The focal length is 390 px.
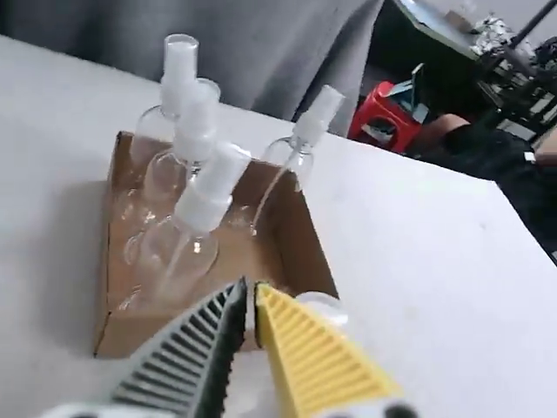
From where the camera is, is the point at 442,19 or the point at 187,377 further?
the point at 442,19

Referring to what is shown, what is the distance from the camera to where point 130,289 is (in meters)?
0.272

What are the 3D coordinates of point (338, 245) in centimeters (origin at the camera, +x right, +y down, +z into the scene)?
(6.1, 3.8, 41.0)

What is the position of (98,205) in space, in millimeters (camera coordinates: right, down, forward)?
(-145, -3, 315)

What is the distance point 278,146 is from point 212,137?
96 mm

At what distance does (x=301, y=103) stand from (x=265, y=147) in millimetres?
162

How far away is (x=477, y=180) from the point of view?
28.06 inches

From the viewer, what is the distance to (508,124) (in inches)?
68.37

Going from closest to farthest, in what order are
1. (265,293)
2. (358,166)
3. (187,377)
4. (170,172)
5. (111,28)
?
(187,377) < (265,293) < (170,172) < (111,28) < (358,166)

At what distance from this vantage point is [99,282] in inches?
10.31

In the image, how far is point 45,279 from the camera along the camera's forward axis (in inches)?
10.10

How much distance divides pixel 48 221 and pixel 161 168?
0.109m

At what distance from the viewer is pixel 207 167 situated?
18.0 cm

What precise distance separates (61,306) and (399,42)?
188.1 cm

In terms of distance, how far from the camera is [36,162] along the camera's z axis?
0.317 meters

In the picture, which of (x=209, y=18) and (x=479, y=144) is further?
(x=479, y=144)

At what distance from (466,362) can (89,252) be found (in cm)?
34.8

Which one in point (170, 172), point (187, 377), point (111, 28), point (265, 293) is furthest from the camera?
point (111, 28)

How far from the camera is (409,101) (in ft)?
5.536

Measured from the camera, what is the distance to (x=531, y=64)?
160.6 cm

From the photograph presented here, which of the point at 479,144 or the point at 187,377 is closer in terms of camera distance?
the point at 187,377

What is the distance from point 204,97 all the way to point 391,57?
72.82 inches

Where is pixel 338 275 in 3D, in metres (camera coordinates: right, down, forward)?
(0.056, 0.064, 0.378)
